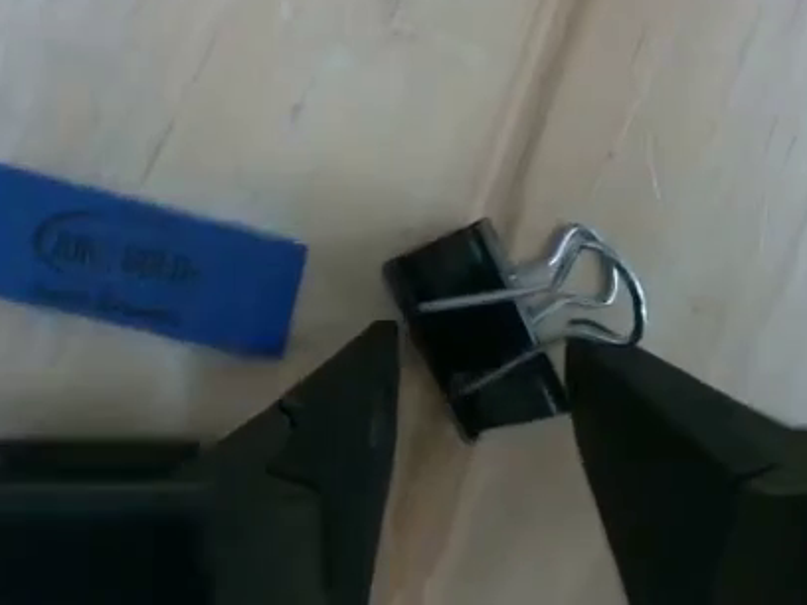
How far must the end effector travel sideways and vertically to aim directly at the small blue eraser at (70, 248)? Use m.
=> left 0.066, up 0.021
